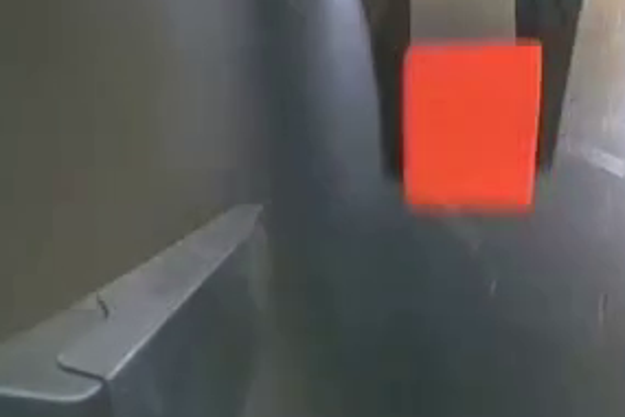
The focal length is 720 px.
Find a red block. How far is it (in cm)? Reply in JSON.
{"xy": [472, 121], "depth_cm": 16.1}
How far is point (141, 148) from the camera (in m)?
0.26
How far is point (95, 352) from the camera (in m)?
0.06
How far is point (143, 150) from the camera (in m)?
0.26
